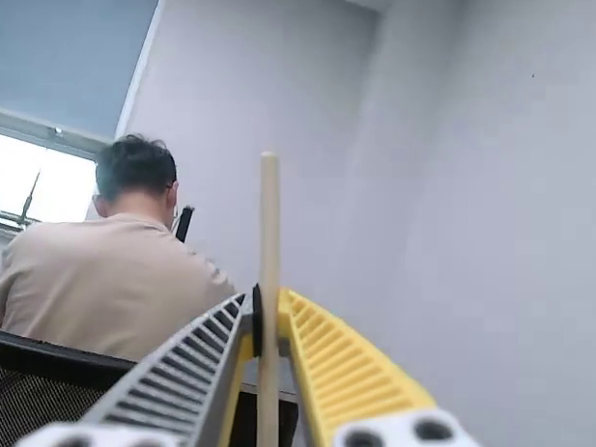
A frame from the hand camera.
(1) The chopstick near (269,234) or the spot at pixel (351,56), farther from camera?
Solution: the spot at pixel (351,56)
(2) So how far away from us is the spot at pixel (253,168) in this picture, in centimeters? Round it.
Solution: approximately 215 cm
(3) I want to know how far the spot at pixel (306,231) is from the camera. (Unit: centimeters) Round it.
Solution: approximately 214 cm
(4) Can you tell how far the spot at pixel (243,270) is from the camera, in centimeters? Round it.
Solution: approximately 208 cm
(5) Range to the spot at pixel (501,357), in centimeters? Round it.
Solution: approximately 121 cm
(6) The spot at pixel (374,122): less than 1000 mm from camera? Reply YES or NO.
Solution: NO
